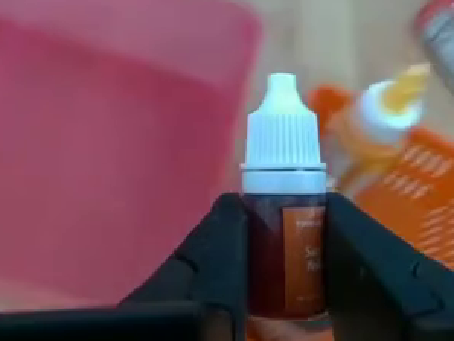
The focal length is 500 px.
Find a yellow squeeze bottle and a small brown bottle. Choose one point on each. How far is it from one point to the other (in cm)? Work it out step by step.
Yellow squeeze bottle: at (367, 128), depth ≈ 23.0 cm
Small brown bottle: at (284, 168), depth ≈ 9.5 cm
Offset in the image plane ≈ 5.2 cm
Depth offset = 23.0 - 9.5 = 13.5 cm
Total distance = sqrt(offset in the image plane^2 + depth offset^2) = sqrt(5.2^2 + 13.5^2) = 14.5 cm
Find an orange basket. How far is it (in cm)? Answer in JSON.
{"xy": [428, 197], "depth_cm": 30.9}
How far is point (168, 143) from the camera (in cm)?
30.7
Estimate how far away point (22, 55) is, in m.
0.32
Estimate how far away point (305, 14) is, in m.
0.40
